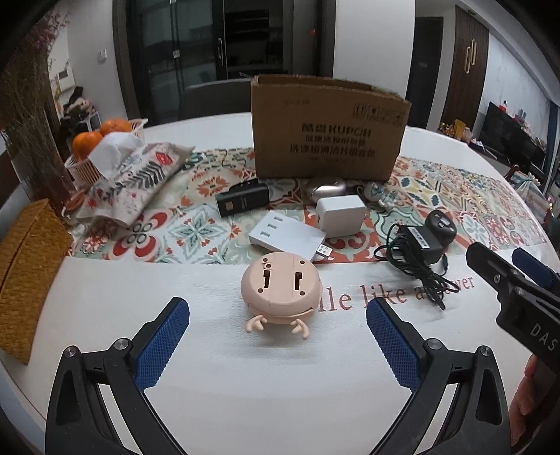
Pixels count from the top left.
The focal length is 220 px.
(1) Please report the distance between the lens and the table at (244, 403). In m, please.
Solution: It's 0.136 m away.
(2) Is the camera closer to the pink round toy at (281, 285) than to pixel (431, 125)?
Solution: Yes
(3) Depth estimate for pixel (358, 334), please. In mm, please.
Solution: Somewhere near 173 mm.
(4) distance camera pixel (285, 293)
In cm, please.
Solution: Depth: 16.5 cm.
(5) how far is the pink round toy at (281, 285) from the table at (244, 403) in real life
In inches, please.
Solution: Roughly 4.2 in.
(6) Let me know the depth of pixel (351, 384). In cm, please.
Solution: Maybe 14.3 cm.
